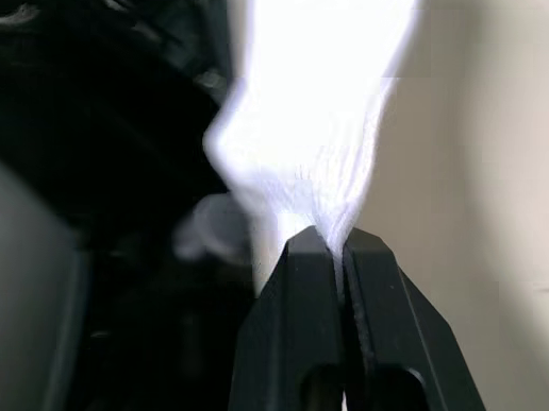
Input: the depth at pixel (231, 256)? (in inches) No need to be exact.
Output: 15 in.
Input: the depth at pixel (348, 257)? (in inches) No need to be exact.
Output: 3 in.
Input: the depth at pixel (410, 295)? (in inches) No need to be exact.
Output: 3 in.
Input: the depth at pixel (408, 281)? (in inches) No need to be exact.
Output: 3 in.
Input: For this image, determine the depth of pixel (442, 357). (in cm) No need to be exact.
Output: 6 cm.
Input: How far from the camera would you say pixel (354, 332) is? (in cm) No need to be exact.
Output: 6 cm.
